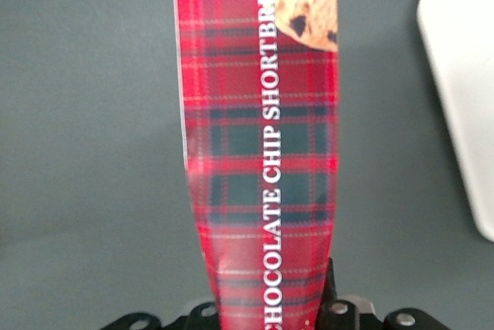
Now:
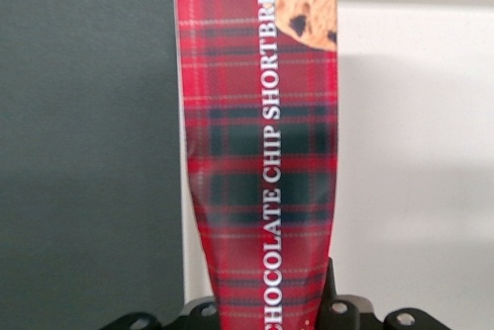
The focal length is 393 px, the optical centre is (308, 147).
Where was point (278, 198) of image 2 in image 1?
moved
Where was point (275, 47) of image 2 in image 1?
moved
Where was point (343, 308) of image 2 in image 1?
on the gripper
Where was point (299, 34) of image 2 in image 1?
moved
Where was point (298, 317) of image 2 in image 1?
moved
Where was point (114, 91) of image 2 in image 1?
[388, 63]
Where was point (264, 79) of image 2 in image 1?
moved
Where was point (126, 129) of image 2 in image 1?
[405, 87]
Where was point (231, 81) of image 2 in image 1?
moved
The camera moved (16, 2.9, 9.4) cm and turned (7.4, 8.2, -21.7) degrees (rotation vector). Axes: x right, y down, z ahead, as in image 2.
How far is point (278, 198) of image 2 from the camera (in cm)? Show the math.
Same point in image 1: it moved, so can't triangulate
Depth: about 8.5 cm
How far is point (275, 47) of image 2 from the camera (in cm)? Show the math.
Same point in image 1: it moved, so can't triangulate
Depth: about 8.1 cm
